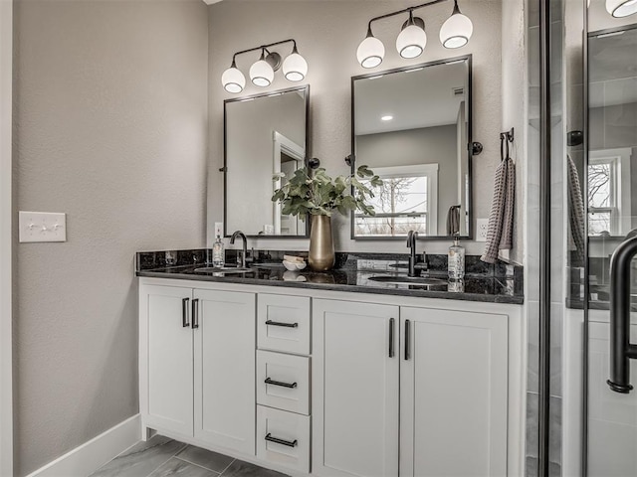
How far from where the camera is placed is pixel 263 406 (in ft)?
5.02

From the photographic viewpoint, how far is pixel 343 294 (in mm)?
1378

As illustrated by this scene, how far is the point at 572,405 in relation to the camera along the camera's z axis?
954 millimetres

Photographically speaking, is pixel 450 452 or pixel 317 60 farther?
pixel 317 60

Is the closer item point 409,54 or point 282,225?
point 409,54

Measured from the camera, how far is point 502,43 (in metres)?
1.72

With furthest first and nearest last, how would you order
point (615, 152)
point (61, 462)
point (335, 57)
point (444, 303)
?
point (335, 57) → point (61, 462) → point (444, 303) → point (615, 152)

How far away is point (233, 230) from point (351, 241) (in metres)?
0.84

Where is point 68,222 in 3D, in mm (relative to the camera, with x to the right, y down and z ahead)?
(-1109, -73, 1541)

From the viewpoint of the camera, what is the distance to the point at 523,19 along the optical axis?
1.17 m

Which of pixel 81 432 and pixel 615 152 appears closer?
pixel 615 152

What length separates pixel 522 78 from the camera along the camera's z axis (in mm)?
1206

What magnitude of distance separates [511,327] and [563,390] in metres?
0.22

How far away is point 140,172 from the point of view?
6.26 feet

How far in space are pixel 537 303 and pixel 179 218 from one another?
1935mm

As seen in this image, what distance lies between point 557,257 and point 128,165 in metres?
1.94

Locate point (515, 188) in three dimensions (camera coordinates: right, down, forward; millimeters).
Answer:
(777, -199, 1376)

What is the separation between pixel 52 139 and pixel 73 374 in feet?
3.39

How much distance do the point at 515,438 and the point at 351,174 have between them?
142cm

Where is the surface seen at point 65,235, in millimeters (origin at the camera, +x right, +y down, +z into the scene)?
(-1111, -15, 1526)

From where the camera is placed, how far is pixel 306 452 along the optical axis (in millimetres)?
1440

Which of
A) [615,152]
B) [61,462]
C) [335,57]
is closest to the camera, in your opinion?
[615,152]

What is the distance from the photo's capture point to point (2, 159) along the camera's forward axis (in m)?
1.28
